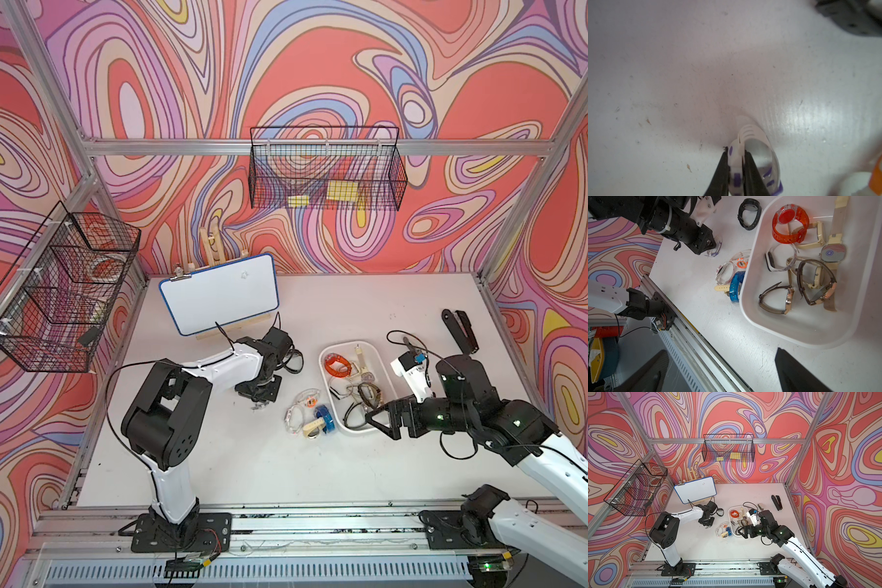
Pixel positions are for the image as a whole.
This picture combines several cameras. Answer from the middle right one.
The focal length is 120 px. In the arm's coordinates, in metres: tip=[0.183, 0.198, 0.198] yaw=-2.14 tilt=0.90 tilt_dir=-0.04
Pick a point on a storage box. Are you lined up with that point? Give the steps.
Storage box: at (805, 326)
Spot straight below the gripper: (771, 337)
Offset right in the image ≈ 0.064 m
Offset up in the image ≈ 0.022 m
Image right, in the arm's axes = (cos(yaw), sin(yaw)) = (cos(-2.14), sin(-2.14)) = (-0.539, -0.842)
Image up, in the arm's axes = (-sin(yaw), cos(yaw)) = (0.842, -0.539)
Move = offset right × image right + offset up × image up = 0.064 × (-0.539, -0.842) + 0.022 × (0.842, -0.539) = (-0.016, -0.066) m
Target = tip + move = (0.183, 0.198) + (-0.016, -0.066) = (0.167, 0.132) m
Length of the move = √((-0.016)² + (-0.066)²) = 0.068 m
Lined up (within 0.02 m)? 0.068 ≥ 0.02, so no
